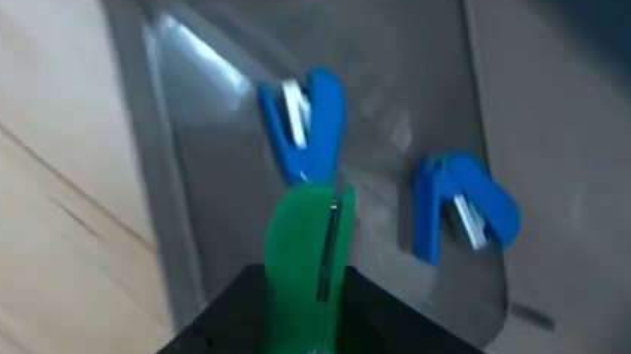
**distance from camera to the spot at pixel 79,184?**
About 0.171 meters

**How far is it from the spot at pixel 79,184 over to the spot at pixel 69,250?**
About 0.025 meters

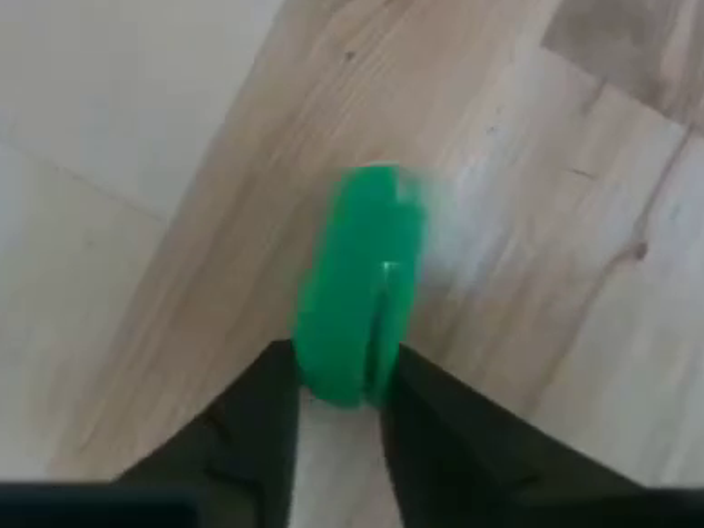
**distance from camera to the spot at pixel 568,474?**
About 0.064 meters

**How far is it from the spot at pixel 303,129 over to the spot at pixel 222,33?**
About 0.022 meters

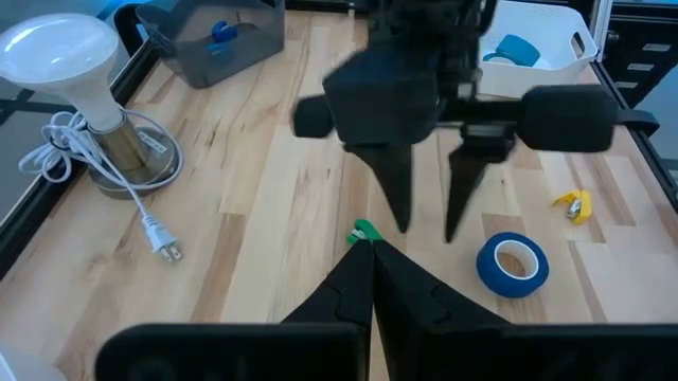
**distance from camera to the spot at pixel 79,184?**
About 0.408 meters

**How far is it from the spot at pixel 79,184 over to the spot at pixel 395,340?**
About 0.467 meters

